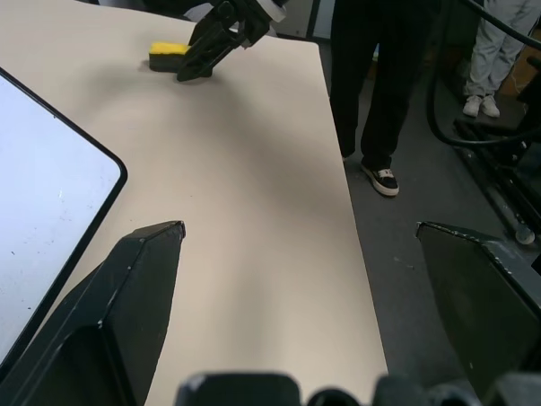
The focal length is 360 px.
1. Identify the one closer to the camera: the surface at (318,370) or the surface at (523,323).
the surface at (523,323)
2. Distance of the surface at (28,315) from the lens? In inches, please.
5.7 in
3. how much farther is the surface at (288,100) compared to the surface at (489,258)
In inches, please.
12.7 in
